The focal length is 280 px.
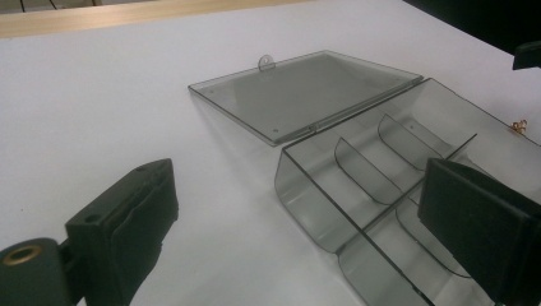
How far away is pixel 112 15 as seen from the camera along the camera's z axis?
0.36 meters

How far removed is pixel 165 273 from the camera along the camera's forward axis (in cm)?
15.0

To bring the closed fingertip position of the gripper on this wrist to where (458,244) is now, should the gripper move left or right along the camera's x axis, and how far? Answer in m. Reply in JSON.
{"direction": "right", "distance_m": 0.043}

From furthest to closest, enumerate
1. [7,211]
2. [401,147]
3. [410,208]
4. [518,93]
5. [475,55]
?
[475,55] → [518,93] → [401,147] → [410,208] → [7,211]

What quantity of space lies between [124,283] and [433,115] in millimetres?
284

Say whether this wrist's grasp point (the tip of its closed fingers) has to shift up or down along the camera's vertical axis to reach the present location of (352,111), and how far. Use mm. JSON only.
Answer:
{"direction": "up", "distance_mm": 37}

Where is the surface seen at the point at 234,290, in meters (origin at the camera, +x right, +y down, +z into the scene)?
(-0.020, 0.075, 0.150)

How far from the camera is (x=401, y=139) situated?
0.24 meters

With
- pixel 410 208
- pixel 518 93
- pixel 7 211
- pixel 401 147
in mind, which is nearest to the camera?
pixel 7 211

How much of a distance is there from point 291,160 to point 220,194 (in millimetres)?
60

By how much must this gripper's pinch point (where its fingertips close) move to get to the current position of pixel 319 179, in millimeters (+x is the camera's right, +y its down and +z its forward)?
(27, 12, 95)

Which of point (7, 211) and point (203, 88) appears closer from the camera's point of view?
point (7, 211)

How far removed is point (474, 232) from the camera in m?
0.07

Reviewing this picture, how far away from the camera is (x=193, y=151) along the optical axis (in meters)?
0.21

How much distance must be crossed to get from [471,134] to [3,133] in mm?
367

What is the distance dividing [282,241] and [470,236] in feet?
0.38

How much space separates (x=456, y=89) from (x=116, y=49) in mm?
391

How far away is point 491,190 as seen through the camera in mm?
70

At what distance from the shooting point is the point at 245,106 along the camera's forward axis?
24.9 cm

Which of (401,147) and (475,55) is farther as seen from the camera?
(475,55)

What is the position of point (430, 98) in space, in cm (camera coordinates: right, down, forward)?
(15.1, -5.1, 25.9)

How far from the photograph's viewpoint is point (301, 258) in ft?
0.55

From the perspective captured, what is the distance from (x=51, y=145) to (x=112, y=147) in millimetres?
39

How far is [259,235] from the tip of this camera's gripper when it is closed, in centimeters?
7.6

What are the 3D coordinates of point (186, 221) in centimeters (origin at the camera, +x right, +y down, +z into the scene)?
(-5.2, 4.2, 17.2)

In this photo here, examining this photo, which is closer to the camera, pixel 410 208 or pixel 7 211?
pixel 7 211

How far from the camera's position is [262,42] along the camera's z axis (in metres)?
0.33
